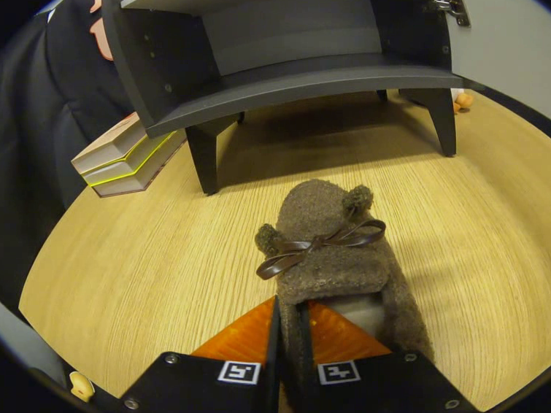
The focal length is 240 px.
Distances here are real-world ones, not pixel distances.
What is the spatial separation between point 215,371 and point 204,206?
246 mm

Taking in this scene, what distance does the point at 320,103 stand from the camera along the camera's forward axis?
19.28 inches

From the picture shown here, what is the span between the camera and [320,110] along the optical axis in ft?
1.491

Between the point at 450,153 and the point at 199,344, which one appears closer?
the point at 199,344

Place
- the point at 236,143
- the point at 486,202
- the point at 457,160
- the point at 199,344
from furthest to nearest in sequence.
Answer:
the point at 236,143 > the point at 457,160 > the point at 486,202 > the point at 199,344

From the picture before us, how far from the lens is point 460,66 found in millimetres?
140

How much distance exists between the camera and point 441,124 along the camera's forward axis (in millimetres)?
223

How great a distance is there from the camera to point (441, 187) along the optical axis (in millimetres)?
212

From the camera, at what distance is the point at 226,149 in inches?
15.95

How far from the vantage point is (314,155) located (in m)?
0.322

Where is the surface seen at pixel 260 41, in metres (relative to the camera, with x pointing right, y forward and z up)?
(-0.035, 0.354, 0.364)

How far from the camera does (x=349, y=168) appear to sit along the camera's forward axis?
278 mm

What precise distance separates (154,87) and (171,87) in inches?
1.52

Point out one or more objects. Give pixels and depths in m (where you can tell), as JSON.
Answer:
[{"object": "fuzzy brown shoe", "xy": [328, 252]}, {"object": "open shoe cabinet", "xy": [292, 70]}, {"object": "dark cloth wall", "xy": [14, 121]}, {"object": "wooden floor", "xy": [146, 260], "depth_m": 0.238}]

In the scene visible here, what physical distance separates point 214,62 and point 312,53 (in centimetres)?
19.3

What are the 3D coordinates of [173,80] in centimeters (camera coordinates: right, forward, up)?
(-13.2, 24.2, 18.0)

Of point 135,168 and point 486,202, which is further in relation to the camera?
point 135,168

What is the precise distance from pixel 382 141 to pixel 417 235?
0.635ft
